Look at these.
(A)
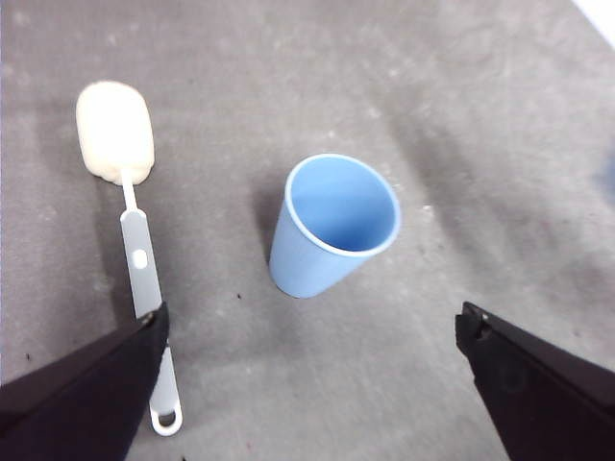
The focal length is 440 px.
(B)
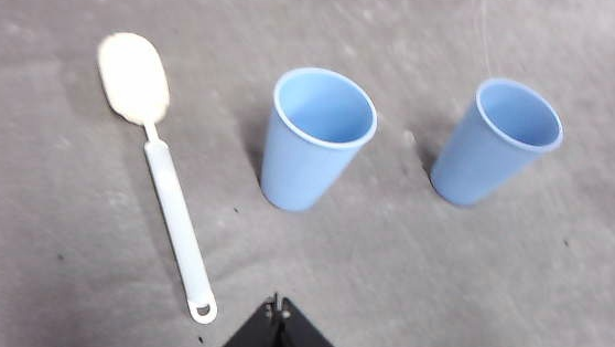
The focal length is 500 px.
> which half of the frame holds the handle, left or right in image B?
Left.
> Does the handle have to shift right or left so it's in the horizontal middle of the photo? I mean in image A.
Right.
